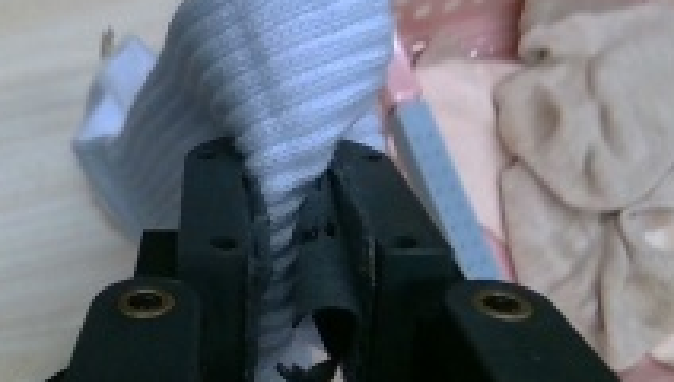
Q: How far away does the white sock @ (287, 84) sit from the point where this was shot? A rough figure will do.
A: 10 cm.
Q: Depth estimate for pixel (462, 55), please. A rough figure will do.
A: 32 cm.
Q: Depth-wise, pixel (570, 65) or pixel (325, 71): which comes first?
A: Pixel (325, 71).
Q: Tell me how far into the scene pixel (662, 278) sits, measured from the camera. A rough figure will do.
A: 31 cm.
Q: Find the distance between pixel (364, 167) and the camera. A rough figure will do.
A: 11 cm.
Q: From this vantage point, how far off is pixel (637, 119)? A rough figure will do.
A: 31 cm.
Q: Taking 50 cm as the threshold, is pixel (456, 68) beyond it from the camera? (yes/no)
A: No.
